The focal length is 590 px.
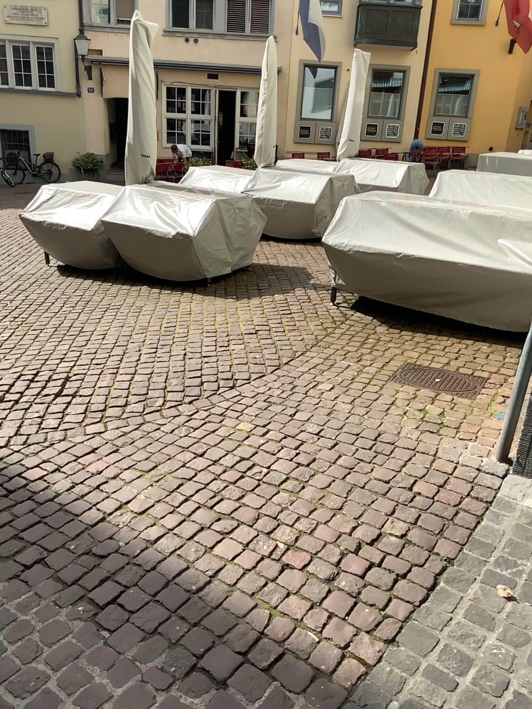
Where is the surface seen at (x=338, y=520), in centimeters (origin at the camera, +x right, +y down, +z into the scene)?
(31, 74, 253)

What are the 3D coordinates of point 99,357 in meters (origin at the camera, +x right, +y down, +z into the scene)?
(-1.24, 0.08, 4.42)

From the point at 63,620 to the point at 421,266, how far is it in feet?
11.3

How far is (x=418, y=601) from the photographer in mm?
2086

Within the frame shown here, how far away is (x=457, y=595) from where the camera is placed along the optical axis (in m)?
2.11

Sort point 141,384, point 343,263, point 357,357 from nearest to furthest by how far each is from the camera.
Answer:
point 141,384 < point 357,357 < point 343,263

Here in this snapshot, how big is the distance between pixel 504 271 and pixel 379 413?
4.82 ft

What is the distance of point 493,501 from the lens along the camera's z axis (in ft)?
8.65

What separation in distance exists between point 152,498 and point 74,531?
37 cm

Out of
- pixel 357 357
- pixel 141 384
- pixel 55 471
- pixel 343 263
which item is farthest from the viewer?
pixel 343 263

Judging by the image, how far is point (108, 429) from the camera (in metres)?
3.38

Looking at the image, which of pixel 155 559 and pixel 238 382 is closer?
pixel 155 559

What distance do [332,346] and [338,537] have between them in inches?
89.0

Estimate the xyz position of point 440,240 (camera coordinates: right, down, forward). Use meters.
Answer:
(1.39, -0.84, 4.67)

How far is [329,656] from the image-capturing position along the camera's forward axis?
1865 millimetres

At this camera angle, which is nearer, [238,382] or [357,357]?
[238,382]

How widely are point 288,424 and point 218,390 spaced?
653mm

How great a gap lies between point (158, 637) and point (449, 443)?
6.02 feet

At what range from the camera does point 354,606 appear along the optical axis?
81.1 inches

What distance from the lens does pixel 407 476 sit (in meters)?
2.84

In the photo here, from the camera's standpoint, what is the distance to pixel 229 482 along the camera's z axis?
2.83 metres

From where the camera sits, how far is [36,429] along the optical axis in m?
3.39

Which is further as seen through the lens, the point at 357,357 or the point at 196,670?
the point at 357,357
